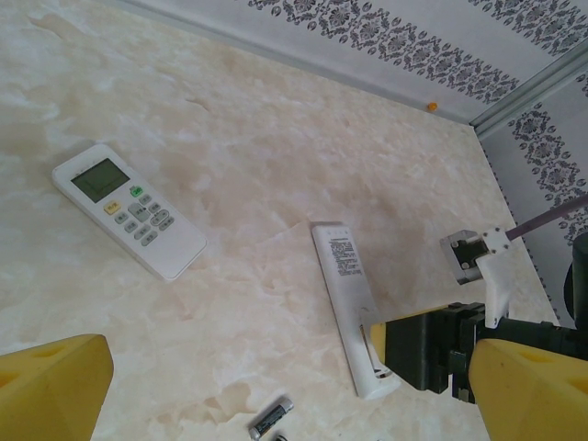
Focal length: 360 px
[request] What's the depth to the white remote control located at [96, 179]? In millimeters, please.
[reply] 299mm
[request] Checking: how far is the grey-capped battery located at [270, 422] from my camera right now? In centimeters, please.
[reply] 29cm
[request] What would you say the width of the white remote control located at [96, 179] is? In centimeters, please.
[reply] 6cm
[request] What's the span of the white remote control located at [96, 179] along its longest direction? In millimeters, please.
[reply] 130mm
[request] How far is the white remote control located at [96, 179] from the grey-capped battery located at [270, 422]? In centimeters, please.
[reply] 25cm
